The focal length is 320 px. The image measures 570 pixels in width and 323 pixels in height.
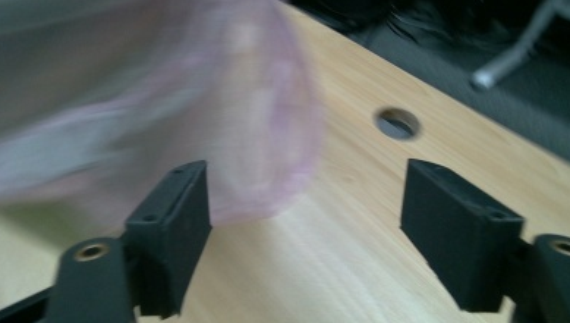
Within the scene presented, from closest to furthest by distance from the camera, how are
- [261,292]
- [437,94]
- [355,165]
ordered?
[261,292], [355,165], [437,94]

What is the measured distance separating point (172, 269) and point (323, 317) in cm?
18.1

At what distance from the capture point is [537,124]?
1307 mm

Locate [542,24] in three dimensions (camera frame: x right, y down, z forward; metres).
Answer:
(1.143, -0.608, 1.419)

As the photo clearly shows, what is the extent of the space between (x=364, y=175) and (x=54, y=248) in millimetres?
257

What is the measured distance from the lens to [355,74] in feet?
1.27

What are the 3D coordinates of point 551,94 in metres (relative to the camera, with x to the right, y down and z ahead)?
(1.184, -0.297, 1.424)

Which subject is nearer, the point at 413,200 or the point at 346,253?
the point at 413,200

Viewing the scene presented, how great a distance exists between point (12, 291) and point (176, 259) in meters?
0.23

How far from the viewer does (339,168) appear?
11.78 inches

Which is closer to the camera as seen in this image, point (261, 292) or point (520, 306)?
point (520, 306)

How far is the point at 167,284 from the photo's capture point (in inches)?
2.61

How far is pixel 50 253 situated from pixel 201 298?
12.0cm

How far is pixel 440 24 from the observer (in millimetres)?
1712

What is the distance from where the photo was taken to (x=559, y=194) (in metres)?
0.29

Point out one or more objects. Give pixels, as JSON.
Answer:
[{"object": "bag", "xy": [191, 129]}]

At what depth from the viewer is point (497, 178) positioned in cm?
30.3

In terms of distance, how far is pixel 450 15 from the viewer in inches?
59.67
